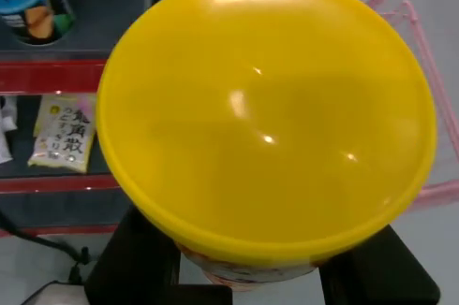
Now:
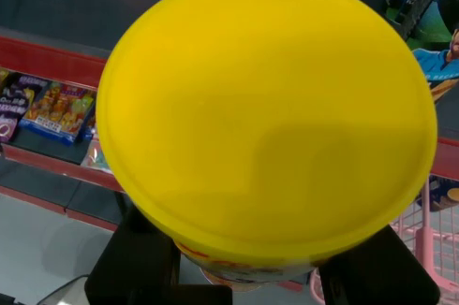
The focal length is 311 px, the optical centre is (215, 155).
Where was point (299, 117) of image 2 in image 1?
out of view
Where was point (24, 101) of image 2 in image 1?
out of view
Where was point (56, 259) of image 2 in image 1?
out of view
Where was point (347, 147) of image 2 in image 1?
out of view
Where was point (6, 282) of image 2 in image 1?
out of view
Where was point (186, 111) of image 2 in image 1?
out of view
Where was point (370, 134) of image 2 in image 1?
out of view
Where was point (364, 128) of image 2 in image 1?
out of view
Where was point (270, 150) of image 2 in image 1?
out of view
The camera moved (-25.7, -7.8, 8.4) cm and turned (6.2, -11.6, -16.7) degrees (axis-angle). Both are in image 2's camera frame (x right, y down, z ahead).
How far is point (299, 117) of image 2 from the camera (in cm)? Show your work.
Same point in image 1: out of view, so can't triangulate
Depth ≈ 7.4 cm
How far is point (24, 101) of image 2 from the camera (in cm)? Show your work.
Same point in image 1: out of view, so can't triangulate
Depth ≈ 82.4 cm
